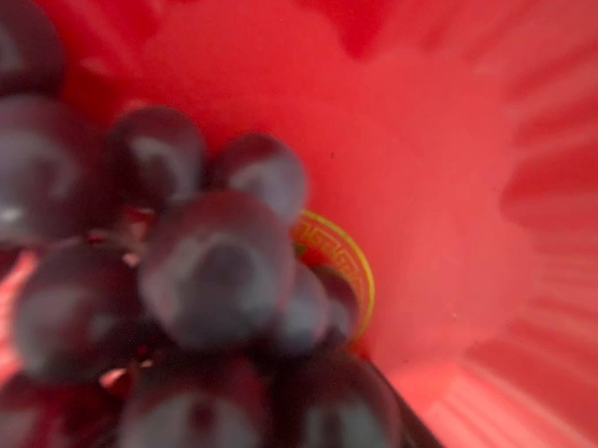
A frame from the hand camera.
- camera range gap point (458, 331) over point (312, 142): 29mm
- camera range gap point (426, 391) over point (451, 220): 30mm
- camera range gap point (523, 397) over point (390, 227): 21mm
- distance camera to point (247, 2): 48mm
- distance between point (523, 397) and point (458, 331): 25mm
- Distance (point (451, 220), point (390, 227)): 13mm
